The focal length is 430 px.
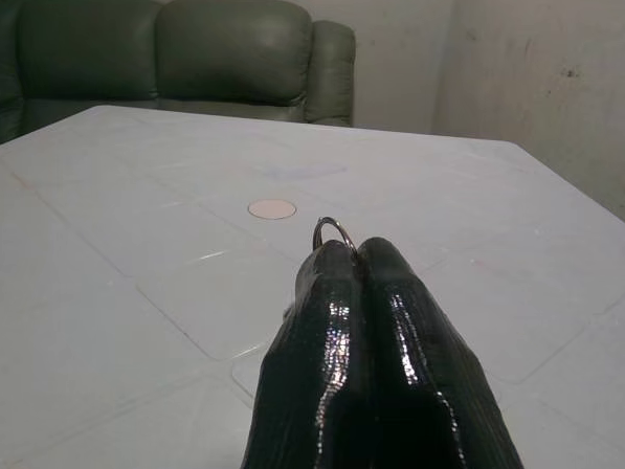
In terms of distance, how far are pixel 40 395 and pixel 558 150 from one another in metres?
0.89

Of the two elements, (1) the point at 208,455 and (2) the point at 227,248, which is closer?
(1) the point at 208,455

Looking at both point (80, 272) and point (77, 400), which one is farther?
point (80, 272)

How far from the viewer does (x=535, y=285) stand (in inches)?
13.37

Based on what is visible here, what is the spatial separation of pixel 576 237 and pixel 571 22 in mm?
602

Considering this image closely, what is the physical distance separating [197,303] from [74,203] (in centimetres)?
21.5

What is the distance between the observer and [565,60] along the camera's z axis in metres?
0.82

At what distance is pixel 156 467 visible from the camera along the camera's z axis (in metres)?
0.18

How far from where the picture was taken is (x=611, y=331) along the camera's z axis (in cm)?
29.3

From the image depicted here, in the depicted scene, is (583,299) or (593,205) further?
(593,205)

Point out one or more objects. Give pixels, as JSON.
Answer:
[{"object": "key ring", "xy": [333, 231]}]

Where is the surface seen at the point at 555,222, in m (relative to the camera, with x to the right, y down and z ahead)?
(0.257, -0.013, 0.456)

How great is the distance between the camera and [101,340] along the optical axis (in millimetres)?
253

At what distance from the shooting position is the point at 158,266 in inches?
12.94

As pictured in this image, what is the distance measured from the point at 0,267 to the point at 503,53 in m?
1.14

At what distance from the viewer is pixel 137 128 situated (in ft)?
2.64

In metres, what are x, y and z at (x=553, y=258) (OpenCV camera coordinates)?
(0.215, 0.021, 0.384)

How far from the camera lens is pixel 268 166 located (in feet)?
1.83
